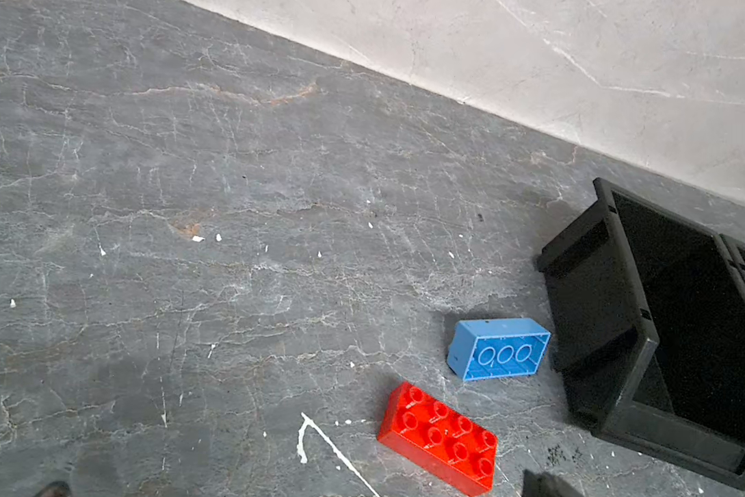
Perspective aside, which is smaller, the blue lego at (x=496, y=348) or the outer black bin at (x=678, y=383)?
the blue lego

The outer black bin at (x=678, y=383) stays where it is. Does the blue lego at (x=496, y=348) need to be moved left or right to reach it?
right

